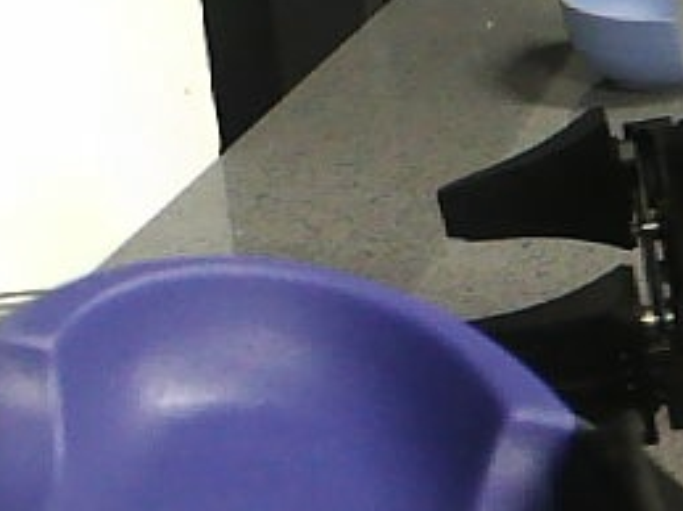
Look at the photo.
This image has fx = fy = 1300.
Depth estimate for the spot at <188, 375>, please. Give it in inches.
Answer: roughly 5.2in
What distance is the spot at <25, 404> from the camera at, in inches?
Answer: roughly 4.6in
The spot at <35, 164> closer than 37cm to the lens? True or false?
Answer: false
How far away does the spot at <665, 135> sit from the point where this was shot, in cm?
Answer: roughly 46.6cm
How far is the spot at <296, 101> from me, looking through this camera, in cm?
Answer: roughly 103.8cm
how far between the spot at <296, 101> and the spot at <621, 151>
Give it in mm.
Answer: roughly 583mm
